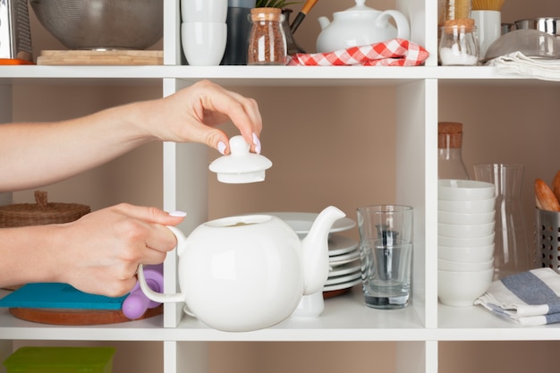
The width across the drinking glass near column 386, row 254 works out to 0.08 m.
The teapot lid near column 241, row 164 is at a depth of 1.38 m.
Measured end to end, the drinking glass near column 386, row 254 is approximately 0.16 m.
